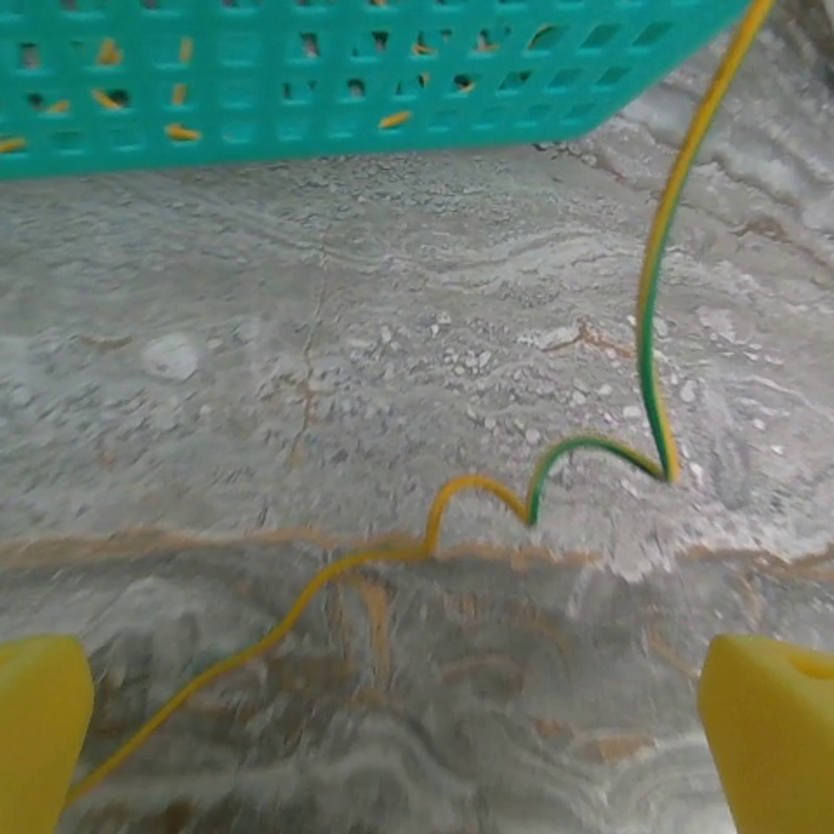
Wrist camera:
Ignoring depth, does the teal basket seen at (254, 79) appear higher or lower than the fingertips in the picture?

higher

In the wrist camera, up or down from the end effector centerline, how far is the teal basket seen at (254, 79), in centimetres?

up 7.4

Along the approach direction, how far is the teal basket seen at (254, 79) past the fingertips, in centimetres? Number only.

5.9

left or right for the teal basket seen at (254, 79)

left

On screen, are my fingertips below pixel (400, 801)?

no

